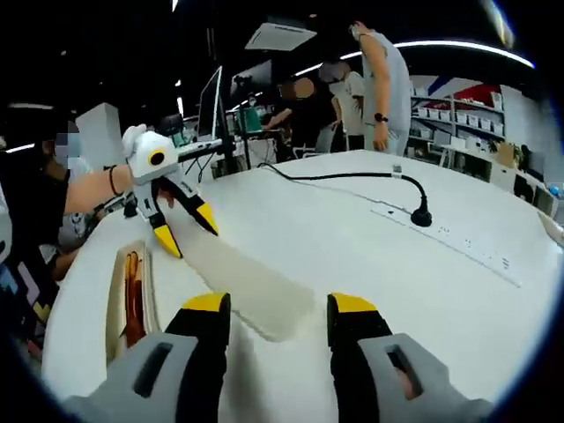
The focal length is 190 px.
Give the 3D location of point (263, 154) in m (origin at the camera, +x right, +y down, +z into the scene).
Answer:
(-0.185, -0.614, 1.953)

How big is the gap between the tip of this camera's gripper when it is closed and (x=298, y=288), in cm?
3.5

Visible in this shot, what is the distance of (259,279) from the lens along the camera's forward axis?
174mm

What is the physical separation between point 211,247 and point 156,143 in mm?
165

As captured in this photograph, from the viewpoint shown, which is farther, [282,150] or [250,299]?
[282,150]

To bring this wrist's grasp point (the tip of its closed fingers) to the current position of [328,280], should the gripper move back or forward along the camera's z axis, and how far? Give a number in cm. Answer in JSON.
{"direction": "forward", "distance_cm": 3.5}

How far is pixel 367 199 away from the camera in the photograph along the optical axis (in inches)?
12.46

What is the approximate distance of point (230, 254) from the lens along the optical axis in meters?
0.215

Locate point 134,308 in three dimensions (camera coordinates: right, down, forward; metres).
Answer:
(-0.142, 0.095, 0.119)

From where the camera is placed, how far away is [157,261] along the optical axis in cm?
20.6

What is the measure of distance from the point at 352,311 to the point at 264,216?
0.234 meters

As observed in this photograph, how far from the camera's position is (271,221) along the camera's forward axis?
280 millimetres

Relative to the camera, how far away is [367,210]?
0.922ft

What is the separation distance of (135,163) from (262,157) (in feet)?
6.009

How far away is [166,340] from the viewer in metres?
0.049

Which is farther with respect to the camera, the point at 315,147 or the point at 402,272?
the point at 315,147

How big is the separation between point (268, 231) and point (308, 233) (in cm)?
5.7

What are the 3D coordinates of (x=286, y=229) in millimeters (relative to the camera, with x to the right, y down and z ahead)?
(9, 26, 255)

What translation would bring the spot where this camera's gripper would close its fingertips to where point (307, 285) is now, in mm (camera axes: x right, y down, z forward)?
(15, 14, 32)

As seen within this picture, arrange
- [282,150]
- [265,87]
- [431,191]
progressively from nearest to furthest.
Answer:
[431,191], [265,87], [282,150]

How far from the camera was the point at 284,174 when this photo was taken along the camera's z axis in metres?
0.498

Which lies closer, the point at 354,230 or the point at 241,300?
the point at 241,300

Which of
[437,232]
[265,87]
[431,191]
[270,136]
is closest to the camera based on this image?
[437,232]

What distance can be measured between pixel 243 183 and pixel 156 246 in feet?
0.961

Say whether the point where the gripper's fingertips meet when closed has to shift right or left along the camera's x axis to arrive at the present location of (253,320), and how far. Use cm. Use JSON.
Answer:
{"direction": "left", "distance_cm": 3.3}

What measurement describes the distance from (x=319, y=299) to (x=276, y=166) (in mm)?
559

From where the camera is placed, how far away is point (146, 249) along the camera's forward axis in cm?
20.7
